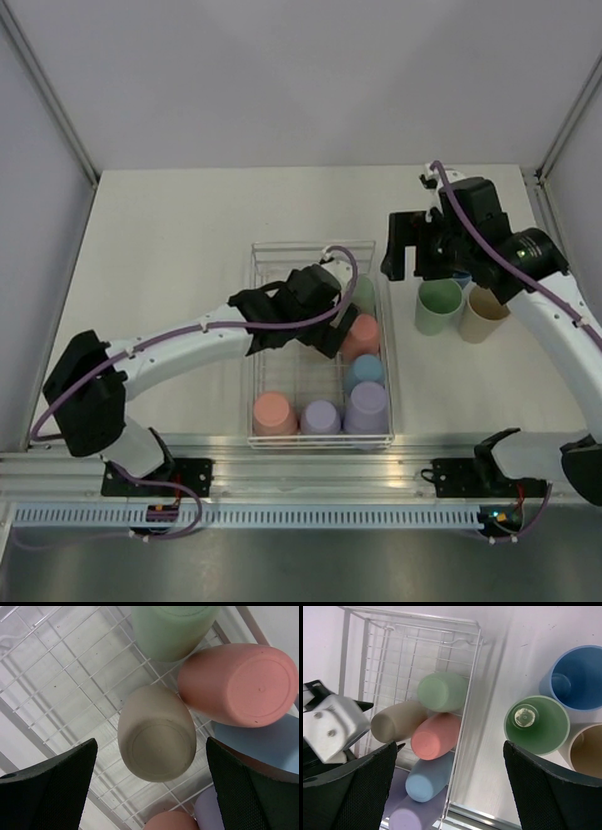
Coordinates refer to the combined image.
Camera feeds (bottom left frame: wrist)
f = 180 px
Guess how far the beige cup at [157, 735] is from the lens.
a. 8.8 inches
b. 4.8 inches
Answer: b
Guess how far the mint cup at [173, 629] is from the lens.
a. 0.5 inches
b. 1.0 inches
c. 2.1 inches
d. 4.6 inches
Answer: d
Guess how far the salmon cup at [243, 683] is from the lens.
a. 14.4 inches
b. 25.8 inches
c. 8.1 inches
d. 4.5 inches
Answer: d
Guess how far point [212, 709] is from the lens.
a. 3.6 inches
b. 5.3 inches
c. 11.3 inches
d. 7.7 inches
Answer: b
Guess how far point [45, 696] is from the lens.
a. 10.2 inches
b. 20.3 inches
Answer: a
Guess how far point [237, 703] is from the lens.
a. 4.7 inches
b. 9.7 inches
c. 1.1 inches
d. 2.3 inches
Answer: a
